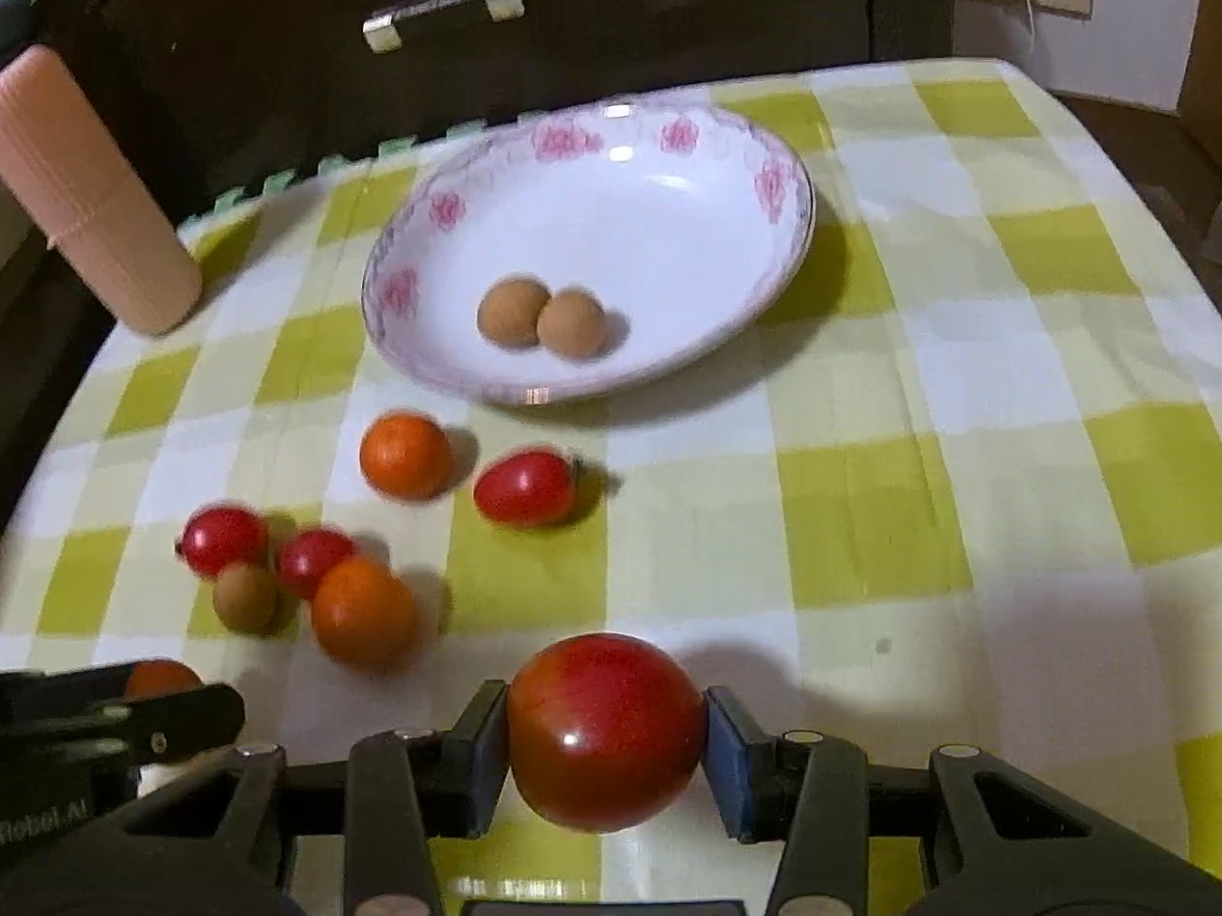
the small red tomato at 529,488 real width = 2.4 cm
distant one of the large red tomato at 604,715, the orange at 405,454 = the orange
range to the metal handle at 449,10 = 29.8 cm
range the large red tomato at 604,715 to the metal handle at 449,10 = 36.3 cm
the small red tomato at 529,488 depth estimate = 22.3 cm
